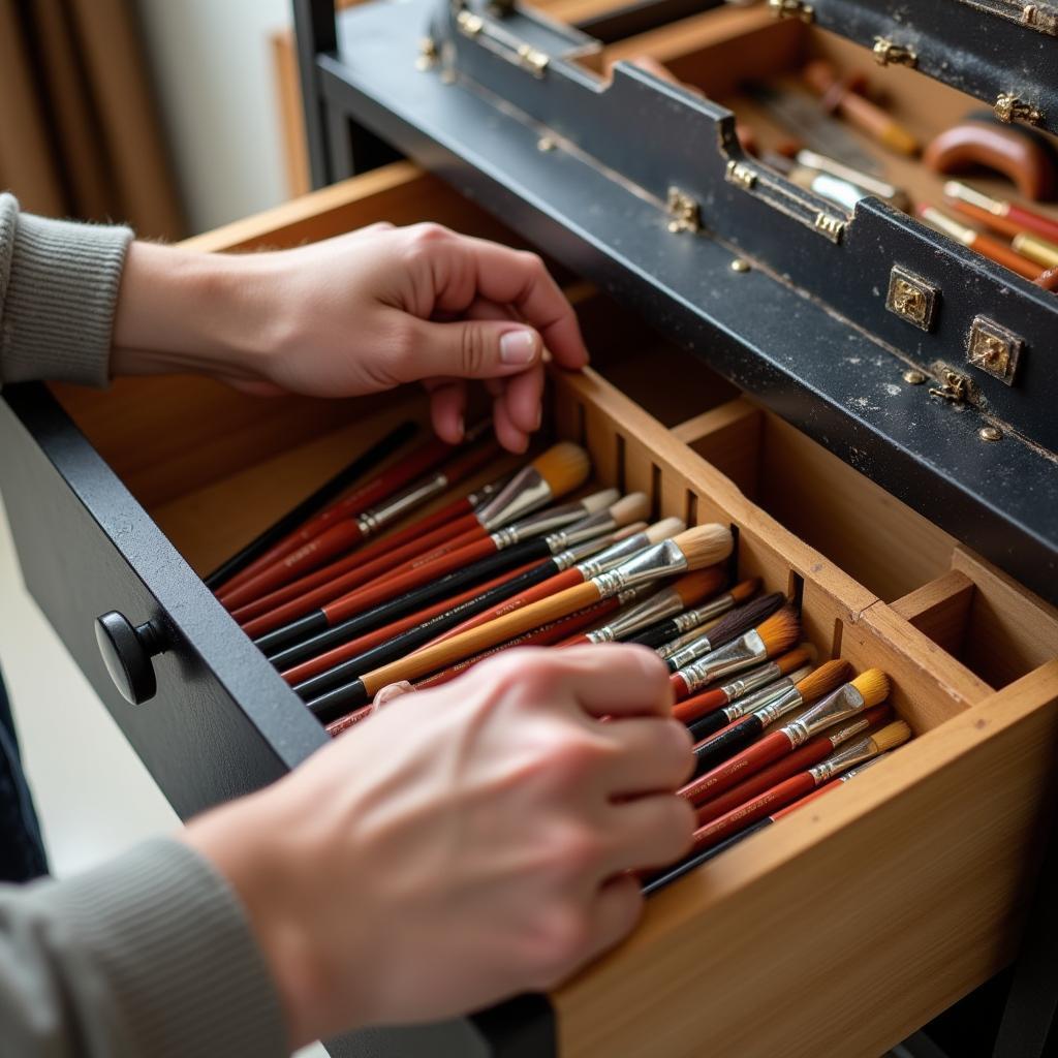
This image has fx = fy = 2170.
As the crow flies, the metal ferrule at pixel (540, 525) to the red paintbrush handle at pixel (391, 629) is 87 millimetres.
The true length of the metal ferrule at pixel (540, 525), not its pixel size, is 44 millimetres.
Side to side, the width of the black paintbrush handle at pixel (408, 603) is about 9 millimetres.
